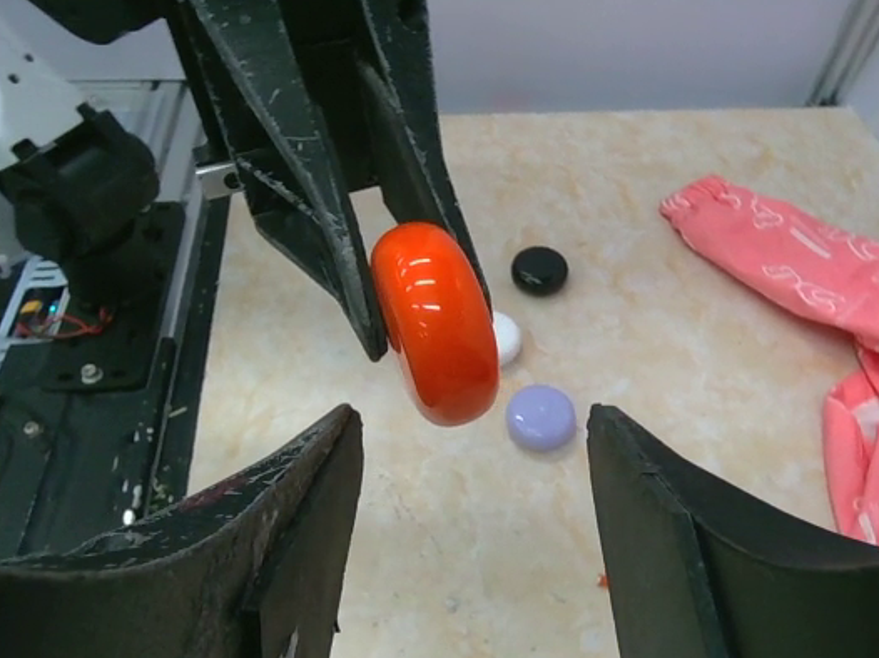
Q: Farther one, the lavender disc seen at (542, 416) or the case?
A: lavender disc
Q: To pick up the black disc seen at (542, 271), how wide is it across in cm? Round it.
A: 5
